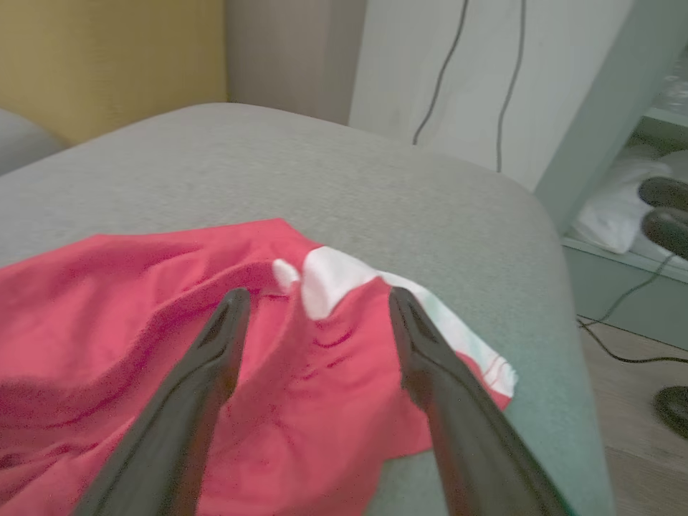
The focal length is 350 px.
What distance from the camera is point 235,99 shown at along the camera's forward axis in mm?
720

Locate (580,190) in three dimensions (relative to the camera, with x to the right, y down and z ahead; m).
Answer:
(0.447, -0.128, 0.691)

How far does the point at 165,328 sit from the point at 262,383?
0.198 feet

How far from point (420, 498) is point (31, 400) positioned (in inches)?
6.27

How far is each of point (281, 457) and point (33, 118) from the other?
643 mm

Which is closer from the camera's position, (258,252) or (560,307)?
(258,252)

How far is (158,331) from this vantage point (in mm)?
150

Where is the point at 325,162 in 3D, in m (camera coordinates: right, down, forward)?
(-0.019, -0.096, 0.357)

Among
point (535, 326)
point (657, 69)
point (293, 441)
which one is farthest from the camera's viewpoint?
point (657, 69)

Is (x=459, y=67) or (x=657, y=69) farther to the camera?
(x=459, y=67)

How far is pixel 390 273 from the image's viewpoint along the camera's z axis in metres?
0.241

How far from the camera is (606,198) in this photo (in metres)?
0.718

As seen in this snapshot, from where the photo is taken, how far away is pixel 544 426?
0.189 metres

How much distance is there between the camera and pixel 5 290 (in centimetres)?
14.4

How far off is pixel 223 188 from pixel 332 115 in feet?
1.908

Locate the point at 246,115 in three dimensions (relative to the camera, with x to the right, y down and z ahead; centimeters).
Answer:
(-12.5, -18.3, 44.7)

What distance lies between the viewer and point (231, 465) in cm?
11.2

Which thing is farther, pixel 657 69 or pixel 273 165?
pixel 657 69

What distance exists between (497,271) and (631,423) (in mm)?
593

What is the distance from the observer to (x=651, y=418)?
637 mm

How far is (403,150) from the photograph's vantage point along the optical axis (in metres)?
0.435

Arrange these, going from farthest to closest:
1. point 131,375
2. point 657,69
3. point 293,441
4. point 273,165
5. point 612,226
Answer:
point 612,226 > point 657,69 > point 273,165 > point 131,375 > point 293,441

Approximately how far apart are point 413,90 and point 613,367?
2.480 feet
